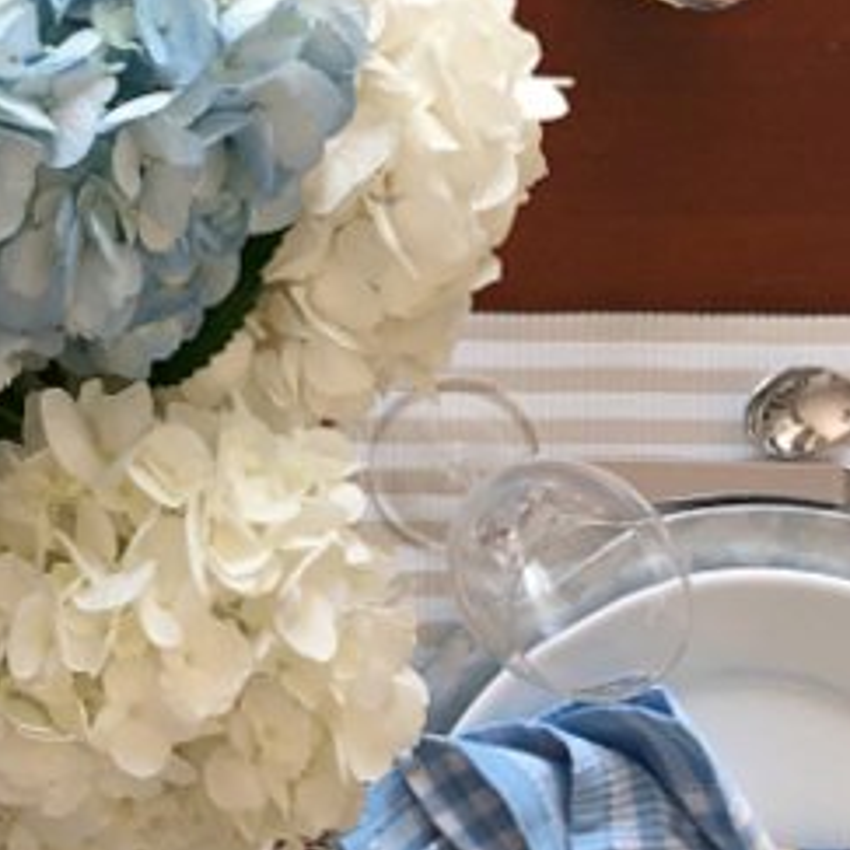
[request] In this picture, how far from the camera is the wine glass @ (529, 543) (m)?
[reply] 1.45 m
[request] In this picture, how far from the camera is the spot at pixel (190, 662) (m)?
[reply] 1.08 m
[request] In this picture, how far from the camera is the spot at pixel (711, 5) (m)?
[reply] 1.52 m
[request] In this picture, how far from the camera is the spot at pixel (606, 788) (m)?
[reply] 1.47 m
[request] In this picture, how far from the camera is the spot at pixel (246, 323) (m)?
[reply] 1.12 m
